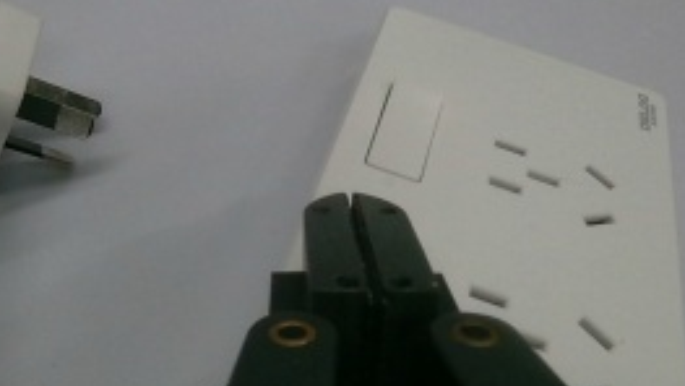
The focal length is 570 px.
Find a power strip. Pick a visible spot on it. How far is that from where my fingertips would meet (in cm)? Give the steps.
Where the fingertips would meet: at (340, 249), depth ≈ 11.4 cm
Power strip: at (496, 139), depth ≈ 14.2 cm
Ahead = object depth - fingertip depth = 14.2 - 11.4 = 2.8 cm
Right of the fingertips ≈ 4.2 cm
Down from the fingertips ≈ -2.6 cm
Straight-line distance = √(ahead² + right² + down²) = √(2.8² + 4.2² + (-2.6)²) = 5.7 cm
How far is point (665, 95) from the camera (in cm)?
20.0
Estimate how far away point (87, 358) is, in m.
0.123
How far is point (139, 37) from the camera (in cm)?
18.0
